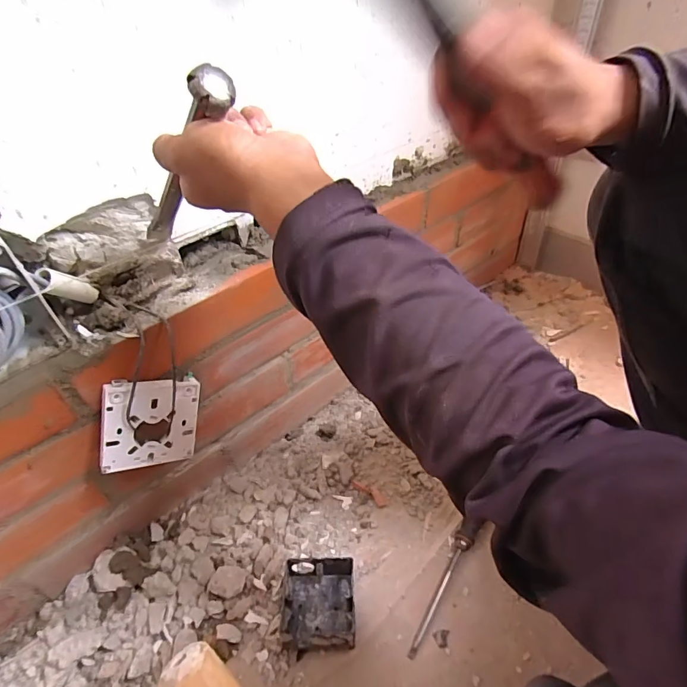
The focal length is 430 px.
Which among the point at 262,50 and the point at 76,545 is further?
the point at 76,545

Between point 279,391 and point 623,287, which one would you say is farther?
point 279,391

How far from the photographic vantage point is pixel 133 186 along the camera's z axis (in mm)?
379

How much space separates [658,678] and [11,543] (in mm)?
521

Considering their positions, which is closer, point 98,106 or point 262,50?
point 98,106

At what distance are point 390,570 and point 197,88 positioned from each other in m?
0.491

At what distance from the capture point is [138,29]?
1.109ft

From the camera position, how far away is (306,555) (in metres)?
0.510

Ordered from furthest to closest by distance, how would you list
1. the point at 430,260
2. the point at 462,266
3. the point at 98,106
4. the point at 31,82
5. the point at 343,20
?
1. the point at 462,266
2. the point at 343,20
3. the point at 98,106
4. the point at 31,82
5. the point at 430,260

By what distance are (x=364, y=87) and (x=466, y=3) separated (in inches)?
13.04

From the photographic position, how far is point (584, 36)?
0.646 metres

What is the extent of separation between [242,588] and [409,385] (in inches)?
14.97

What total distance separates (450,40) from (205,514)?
54.2 centimetres

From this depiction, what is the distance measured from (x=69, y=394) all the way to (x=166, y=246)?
163 millimetres

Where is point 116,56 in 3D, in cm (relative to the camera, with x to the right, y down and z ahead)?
(-17.5, -22.1, 33.4)

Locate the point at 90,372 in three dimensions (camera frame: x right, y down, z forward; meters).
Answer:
(-0.228, 0.027, 0.391)

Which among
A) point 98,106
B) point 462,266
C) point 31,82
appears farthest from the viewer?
point 462,266

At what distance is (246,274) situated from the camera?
461 mm

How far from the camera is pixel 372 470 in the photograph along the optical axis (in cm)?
58.1

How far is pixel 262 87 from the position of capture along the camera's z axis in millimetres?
453

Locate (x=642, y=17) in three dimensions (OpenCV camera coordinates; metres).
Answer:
(0.419, -0.457, 0.608)

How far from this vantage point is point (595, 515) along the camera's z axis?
6.60 inches

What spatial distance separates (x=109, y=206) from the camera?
1.238 ft
